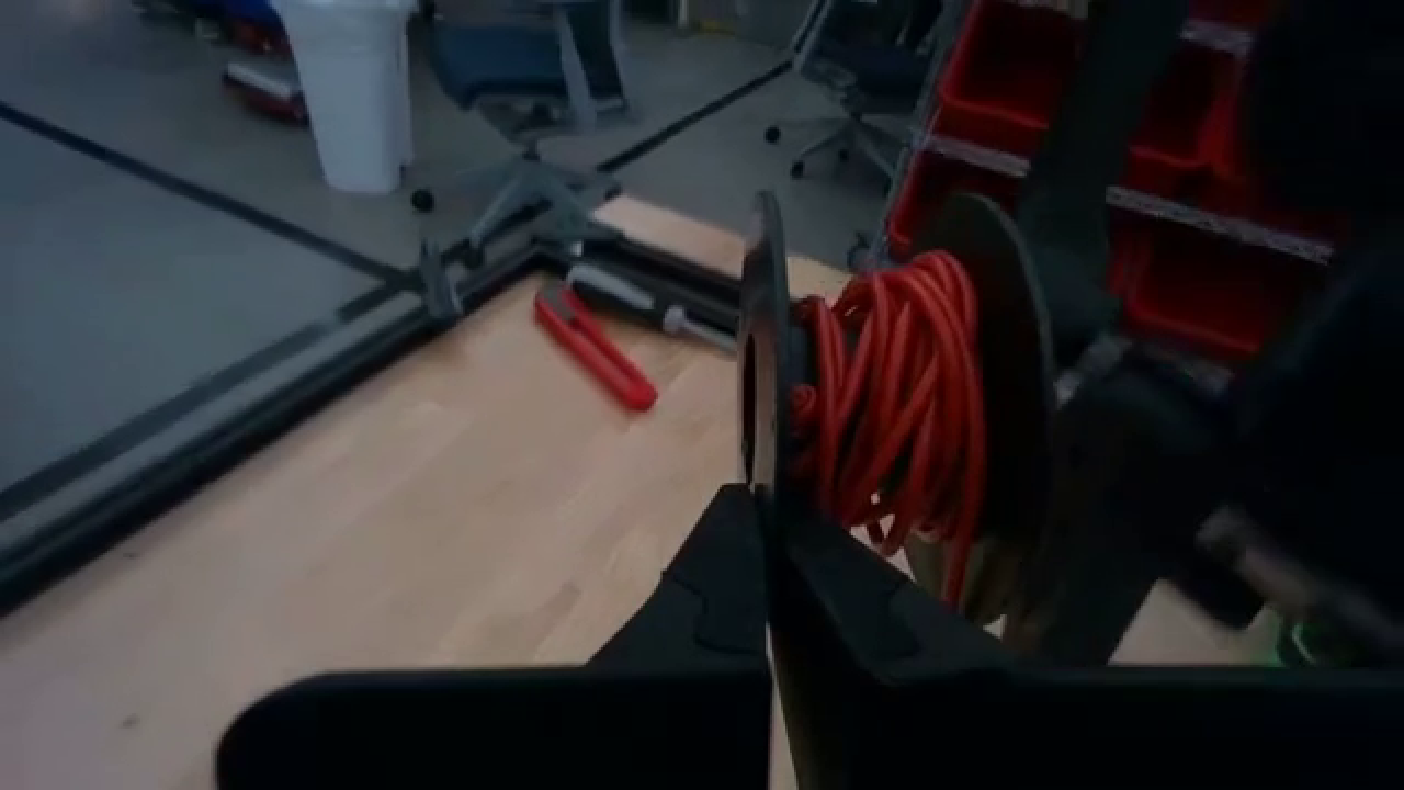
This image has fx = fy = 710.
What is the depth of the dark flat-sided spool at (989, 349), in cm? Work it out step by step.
True size ~ 6.2 cm
Edge pixels: (970, 196), (1019, 575)
Size in the image = sqrt((1019 - 970)**2 + (575 - 196)**2) = 382 px
Depth = focal length * true size / size in the image = 710 * 6.2 / 382 = 11.5 cm
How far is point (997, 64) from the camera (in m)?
1.685
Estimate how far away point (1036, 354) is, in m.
0.101
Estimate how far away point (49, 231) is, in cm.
190.7
